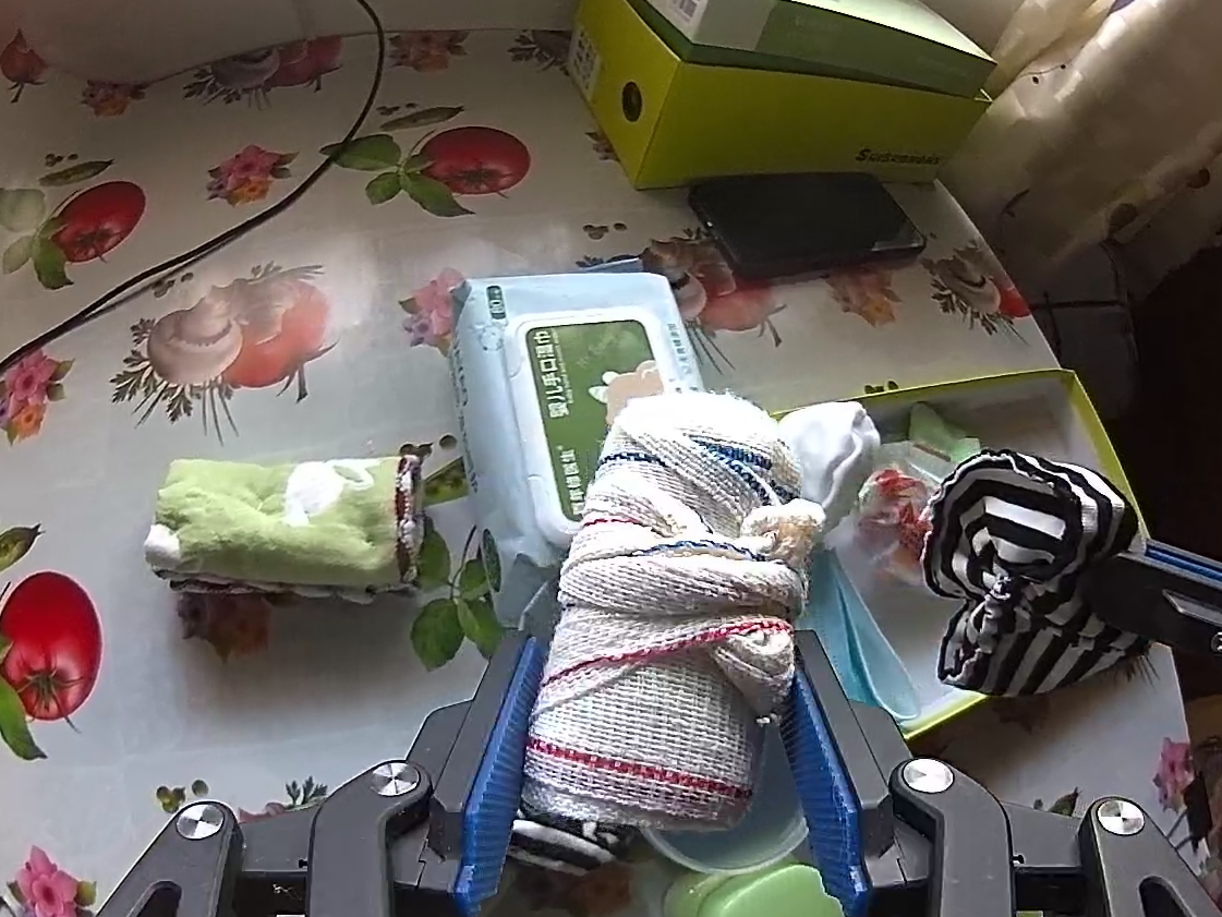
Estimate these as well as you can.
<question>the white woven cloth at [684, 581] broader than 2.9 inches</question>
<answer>No</answer>
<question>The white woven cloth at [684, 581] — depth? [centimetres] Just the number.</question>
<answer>10.2</answer>
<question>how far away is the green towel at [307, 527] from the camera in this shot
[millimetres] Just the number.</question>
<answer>222</answer>
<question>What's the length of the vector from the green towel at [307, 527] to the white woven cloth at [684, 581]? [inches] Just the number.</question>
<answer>7.0</answer>
